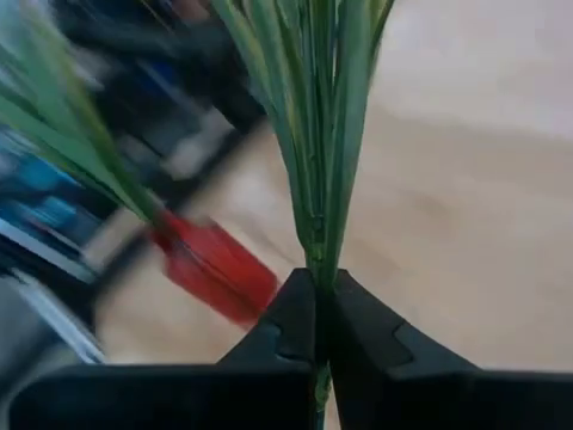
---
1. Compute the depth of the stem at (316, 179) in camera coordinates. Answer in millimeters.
That's 92 mm.
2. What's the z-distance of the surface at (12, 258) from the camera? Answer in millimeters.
Maybe 464 mm.
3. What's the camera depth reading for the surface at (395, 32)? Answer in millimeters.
The depth is 494 mm.
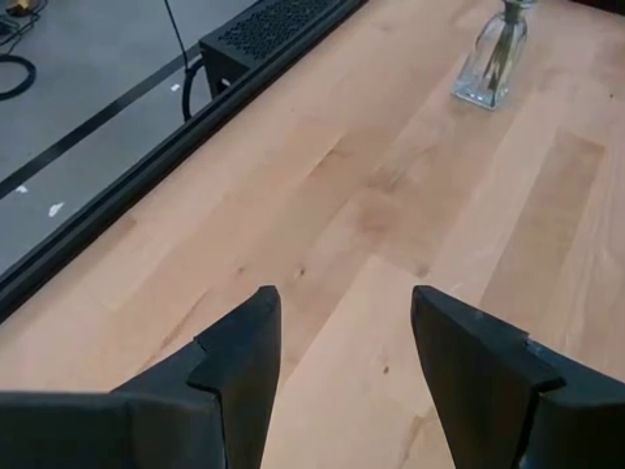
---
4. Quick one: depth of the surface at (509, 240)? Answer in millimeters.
383 mm from the camera.
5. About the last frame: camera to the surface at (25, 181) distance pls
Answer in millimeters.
1570 mm or so.
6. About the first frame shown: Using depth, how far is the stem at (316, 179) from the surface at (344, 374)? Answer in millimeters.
Around 44 mm, point to point.
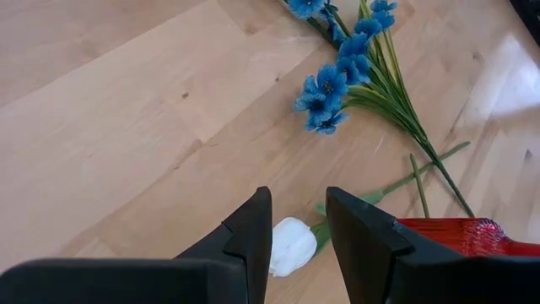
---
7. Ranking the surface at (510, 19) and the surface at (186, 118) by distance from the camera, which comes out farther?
The surface at (510, 19).
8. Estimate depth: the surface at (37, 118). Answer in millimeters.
It's about 176 mm away.
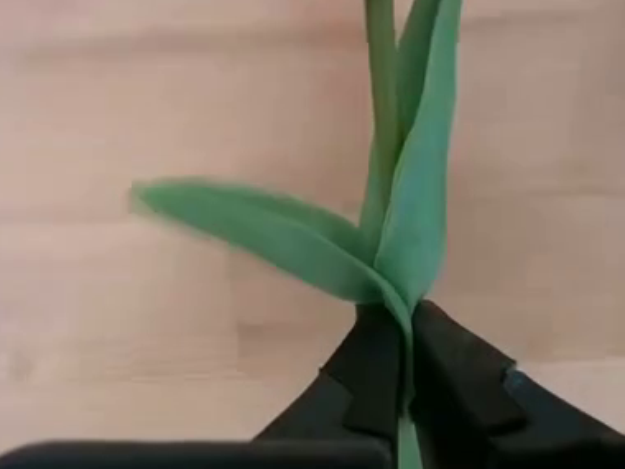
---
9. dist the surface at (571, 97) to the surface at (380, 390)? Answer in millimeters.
About 116 mm apart.
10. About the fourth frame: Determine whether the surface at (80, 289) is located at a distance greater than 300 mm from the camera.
No
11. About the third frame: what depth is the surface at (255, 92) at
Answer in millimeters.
It's about 248 mm away.
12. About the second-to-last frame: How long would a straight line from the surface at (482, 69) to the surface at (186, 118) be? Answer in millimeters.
Approximately 467 mm.
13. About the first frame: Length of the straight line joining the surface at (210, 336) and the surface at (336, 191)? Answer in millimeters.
Around 293 mm.
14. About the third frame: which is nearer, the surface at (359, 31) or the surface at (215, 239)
The surface at (215, 239) is the nearer one.
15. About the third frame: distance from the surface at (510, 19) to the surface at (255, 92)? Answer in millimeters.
Roughly 565 mm.
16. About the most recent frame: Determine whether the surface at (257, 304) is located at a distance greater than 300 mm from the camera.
No
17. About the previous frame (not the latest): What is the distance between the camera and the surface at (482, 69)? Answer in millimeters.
429 mm, roughly.
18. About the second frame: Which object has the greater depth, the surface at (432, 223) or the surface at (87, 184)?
The surface at (87, 184) sits farther back.
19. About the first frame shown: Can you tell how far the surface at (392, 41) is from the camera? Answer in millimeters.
Somewhere near 487 mm.
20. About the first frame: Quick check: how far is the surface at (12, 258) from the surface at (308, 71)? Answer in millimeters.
514 mm or so.
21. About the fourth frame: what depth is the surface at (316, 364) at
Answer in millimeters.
Estimated at 161 mm.
